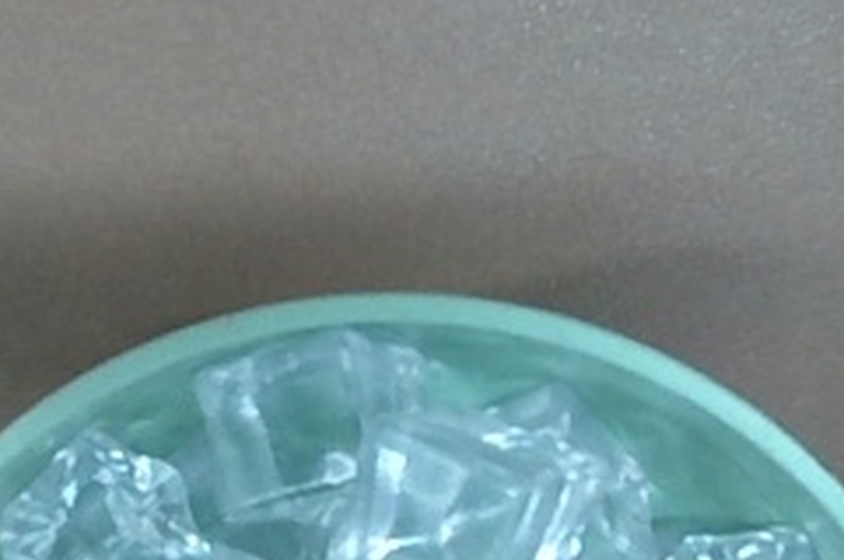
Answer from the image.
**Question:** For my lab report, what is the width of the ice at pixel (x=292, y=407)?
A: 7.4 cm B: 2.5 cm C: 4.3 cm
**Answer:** B

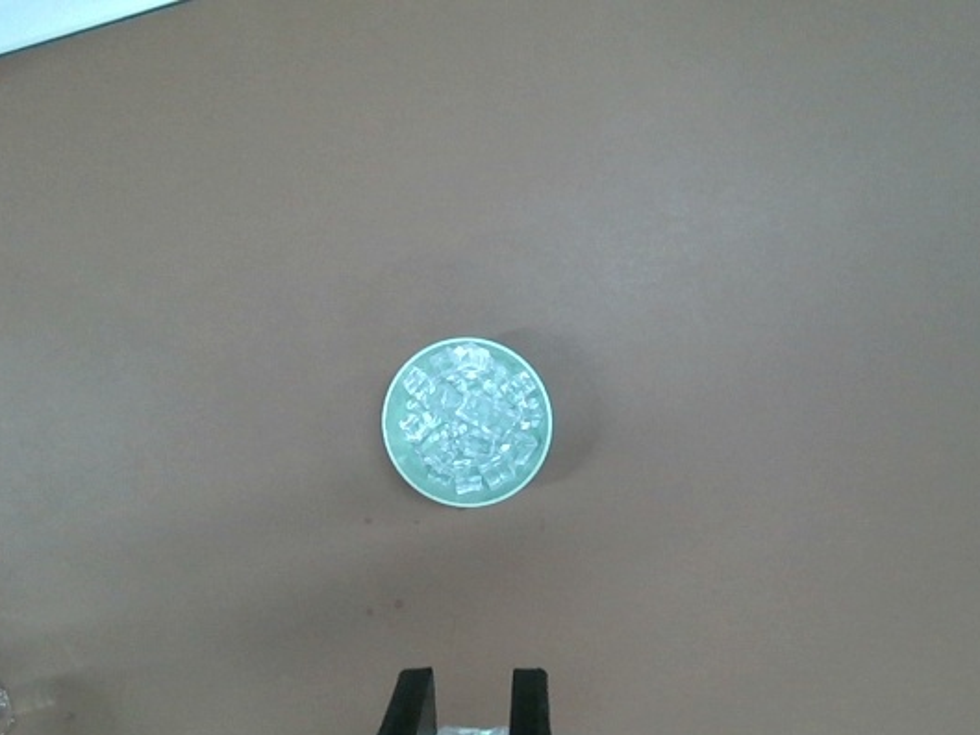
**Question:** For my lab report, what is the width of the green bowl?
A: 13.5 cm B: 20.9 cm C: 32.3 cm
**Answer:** A

